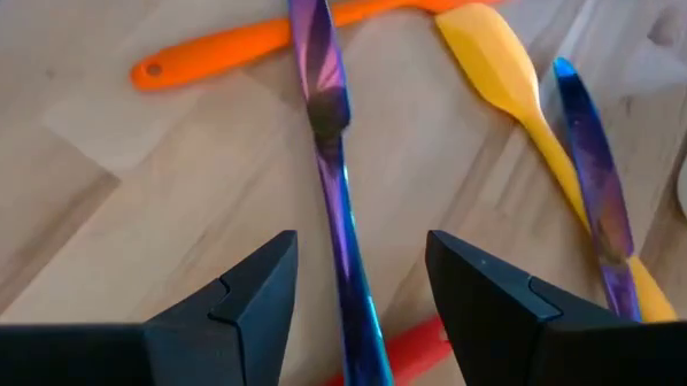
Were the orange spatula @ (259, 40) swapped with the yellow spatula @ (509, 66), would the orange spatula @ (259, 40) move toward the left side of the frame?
No
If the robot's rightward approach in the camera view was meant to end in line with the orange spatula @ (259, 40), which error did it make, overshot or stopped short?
Overshot
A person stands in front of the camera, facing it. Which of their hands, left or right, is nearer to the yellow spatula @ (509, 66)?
Left
